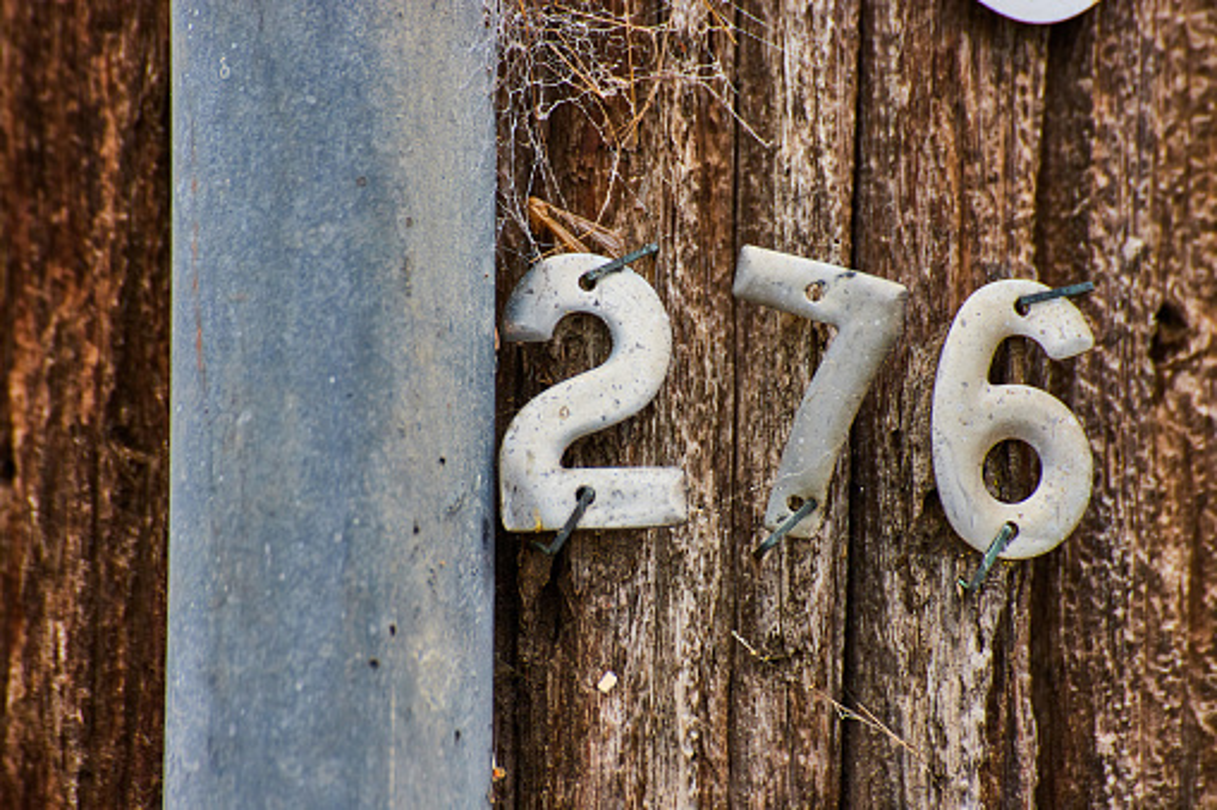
Tell me how far it is between the point at column 763, row 400 and the number 6 seen at column 1010, row 419.
Approximately 6.7cm.

Which has more distance from the camera: the number 6 or the point at column 259, row 146?
The number 6.

Along the viewing direction, how far away is the point at column 194, row 369?
Approximately 23.4cm.

